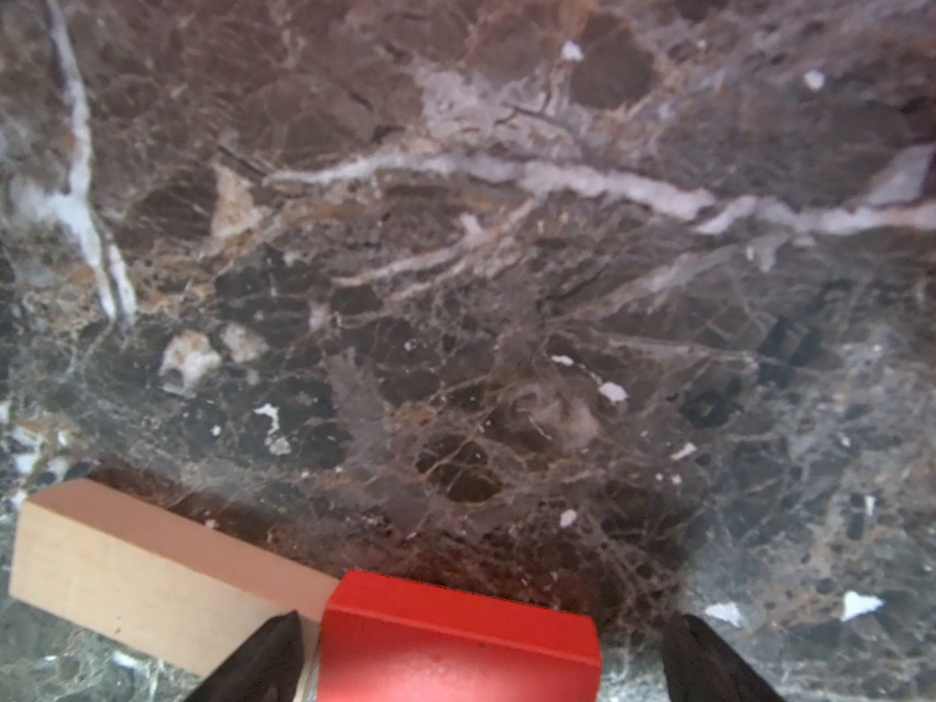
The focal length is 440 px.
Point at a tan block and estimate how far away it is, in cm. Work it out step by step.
Position in the image: (128, 569)
Edge pixels: (17, 527), (315, 646)
Span in pixels = √((315 − 17)² + (646 − 527)²) = 321 px
True span ≈ 7.4 cm
Distance = focal length × true span ÷ span in pixels = 440 × 7.4 ÷ 321 = 10.1 cm
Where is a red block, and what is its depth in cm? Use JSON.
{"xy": [466, 677], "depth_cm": 9.3}
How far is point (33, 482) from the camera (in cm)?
11.6
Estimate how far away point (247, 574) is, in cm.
10.1
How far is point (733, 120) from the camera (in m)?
0.086
